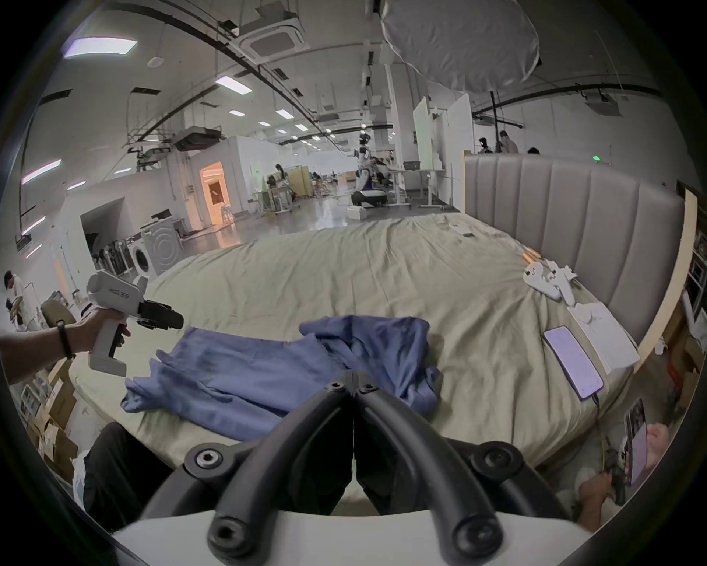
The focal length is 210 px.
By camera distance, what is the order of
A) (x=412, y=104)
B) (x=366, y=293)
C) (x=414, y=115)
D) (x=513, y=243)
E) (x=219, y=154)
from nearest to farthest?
1. (x=366, y=293)
2. (x=513, y=243)
3. (x=414, y=115)
4. (x=412, y=104)
5. (x=219, y=154)

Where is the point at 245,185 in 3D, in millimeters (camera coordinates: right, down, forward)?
(-3678, -3313, 5985)

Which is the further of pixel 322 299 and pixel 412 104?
pixel 412 104

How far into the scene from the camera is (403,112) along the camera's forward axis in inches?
173.61

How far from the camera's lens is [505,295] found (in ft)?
1.356

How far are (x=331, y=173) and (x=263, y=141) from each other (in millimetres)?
3038

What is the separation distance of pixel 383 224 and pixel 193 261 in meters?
1.170

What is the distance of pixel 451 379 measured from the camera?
271 millimetres

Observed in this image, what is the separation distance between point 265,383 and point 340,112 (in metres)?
8.669

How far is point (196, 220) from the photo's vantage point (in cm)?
599.8

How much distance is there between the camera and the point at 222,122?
4.962m

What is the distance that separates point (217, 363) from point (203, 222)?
8.290 m

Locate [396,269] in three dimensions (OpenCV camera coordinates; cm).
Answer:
(12.3, -3.8, 59.5)

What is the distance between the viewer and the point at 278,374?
32.0 centimetres

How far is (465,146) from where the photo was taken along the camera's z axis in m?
2.139

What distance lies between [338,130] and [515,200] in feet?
25.247

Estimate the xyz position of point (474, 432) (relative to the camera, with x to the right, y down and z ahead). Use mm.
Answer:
(154, 190, 192)

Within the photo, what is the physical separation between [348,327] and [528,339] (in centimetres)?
34.3

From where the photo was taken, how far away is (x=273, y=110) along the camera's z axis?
538.0cm

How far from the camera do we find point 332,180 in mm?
6757

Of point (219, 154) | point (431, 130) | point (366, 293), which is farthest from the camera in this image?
point (219, 154)

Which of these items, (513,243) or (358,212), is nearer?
(513,243)

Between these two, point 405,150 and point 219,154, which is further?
point 219,154
